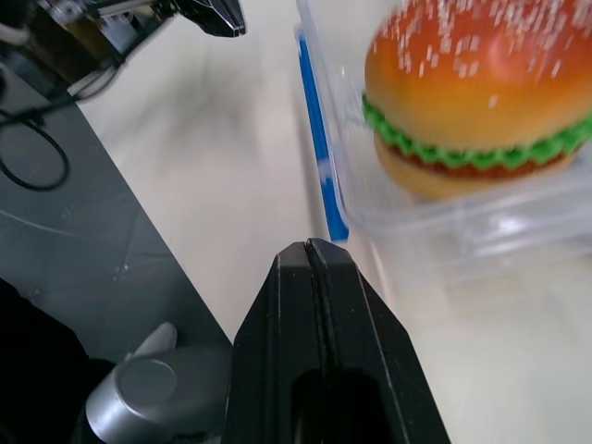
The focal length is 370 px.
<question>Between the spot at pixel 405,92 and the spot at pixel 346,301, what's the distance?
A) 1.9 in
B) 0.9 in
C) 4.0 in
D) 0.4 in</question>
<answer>C) 4.0 in</answer>
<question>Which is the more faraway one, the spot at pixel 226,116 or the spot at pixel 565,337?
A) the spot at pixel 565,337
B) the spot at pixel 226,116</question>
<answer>B) the spot at pixel 226,116</answer>
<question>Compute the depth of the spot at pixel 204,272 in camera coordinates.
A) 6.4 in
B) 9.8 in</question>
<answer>B) 9.8 in</answer>
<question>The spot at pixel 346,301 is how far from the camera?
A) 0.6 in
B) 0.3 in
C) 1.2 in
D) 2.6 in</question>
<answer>D) 2.6 in</answer>
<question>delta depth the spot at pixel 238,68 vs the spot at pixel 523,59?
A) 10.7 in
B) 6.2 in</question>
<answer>A) 10.7 in</answer>
